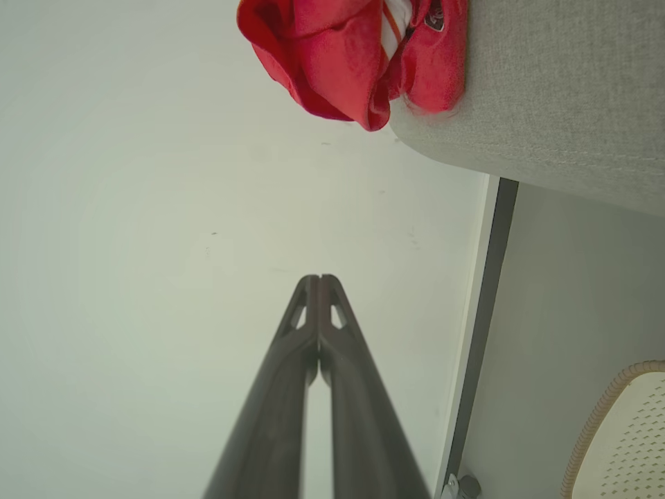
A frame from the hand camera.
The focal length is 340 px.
- Compare the depth of the seat at (x=617, y=90) and the clothing at (x=352, y=56); which is closer to the camera?
= seat
- The spot at pixel (x=388, y=82) or the spot at pixel (x=175, y=252): which one is farther away from the camera?
= spot at pixel (x=175, y=252)
- Which is at a greater distance from the camera, the spot at pixel (x=22, y=384) or the spot at pixel (x=128, y=204)?
= spot at pixel (x=22, y=384)
- In this photo, does the spot at pixel (x=16, y=200) lie less than 0.4m from the point the shot was taken from? (Y/N)
= N
- The spot at pixel (x=483, y=195) is how far from the camera? Report lengths in m.
= 0.660
- what's the real distance the seat at (x=617, y=90) to the clothing at (x=352, y=56)
Report lengths in m.
= 0.140
